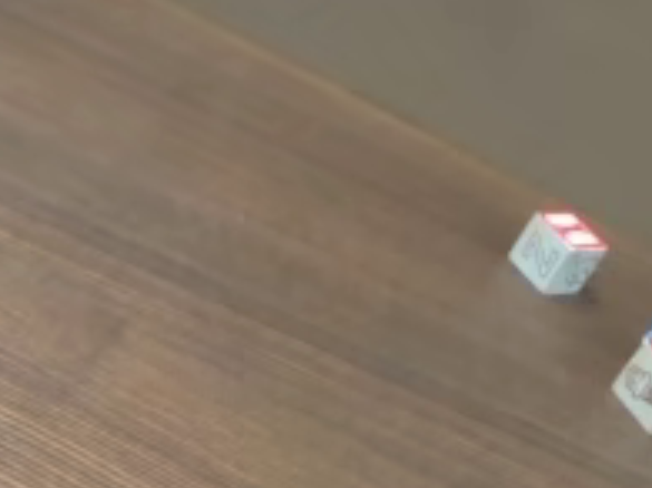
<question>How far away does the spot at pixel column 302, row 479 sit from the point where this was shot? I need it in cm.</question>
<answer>36.6 cm.</answer>
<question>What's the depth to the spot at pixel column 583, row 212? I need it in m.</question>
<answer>0.638 m.</answer>
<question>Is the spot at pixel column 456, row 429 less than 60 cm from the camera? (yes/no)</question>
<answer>Yes.</answer>
